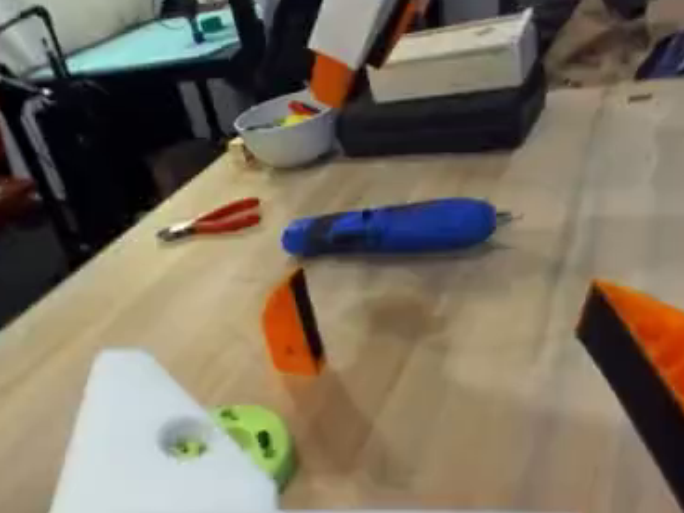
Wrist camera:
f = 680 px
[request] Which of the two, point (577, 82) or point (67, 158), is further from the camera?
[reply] point (67, 158)
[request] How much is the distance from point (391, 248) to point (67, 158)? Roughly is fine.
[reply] 2.2m
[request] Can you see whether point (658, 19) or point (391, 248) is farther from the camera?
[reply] point (658, 19)
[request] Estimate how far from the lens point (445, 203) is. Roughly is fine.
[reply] 0.6m
